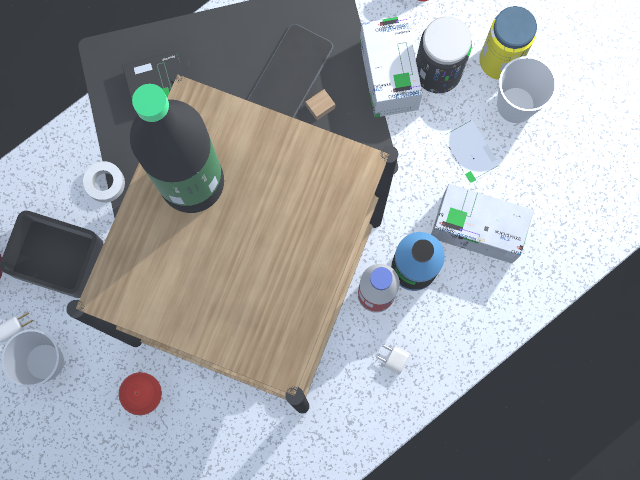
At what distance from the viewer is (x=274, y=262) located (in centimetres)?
122.4

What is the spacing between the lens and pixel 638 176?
1.640 metres

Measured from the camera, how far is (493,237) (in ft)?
5.073

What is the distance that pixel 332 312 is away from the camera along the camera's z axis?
1401 millimetres

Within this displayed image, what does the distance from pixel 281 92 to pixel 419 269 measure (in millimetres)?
375

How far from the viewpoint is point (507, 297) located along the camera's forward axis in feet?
5.272

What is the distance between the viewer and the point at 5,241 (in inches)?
64.07

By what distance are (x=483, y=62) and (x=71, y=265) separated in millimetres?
698

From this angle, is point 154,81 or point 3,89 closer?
point 154,81

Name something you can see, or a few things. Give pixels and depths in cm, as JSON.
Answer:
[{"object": "cup", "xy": [525, 88], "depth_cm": 165.6}, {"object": "jar", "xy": [443, 54], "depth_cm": 153.0}]

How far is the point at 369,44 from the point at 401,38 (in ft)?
0.160

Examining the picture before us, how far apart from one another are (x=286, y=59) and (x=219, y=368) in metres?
0.533

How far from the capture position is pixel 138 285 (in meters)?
1.220

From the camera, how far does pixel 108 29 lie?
103.67 inches

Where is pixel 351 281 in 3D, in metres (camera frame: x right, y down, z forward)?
(0.047, 0.062, 1.613)

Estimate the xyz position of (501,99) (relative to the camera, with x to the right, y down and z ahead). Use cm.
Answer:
(26.8, -20.7, 158.3)

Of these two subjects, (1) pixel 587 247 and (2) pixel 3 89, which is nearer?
(1) pixel 587 247

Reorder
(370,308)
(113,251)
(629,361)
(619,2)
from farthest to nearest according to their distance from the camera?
(629,361)
(619,2)
(370,308)
(113,251)
